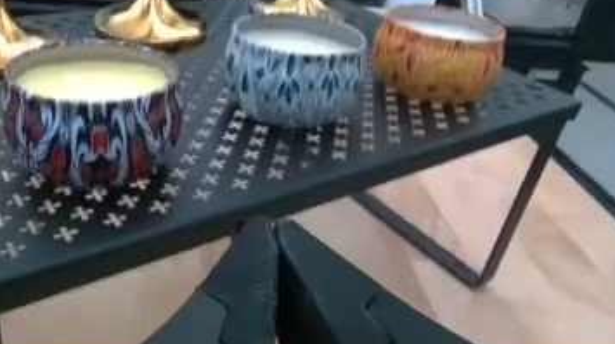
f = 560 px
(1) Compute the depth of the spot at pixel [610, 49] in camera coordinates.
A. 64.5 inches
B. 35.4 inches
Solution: B
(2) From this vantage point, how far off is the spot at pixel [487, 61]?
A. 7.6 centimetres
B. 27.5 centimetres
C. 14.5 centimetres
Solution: B
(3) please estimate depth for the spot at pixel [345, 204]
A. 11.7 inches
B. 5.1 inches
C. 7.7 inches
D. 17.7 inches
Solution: D
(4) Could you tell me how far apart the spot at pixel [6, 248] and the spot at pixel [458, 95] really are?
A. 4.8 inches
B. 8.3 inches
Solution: B
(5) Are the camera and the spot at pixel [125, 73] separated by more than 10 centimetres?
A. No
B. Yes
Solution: B
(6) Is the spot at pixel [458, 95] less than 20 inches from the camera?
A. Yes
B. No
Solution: A
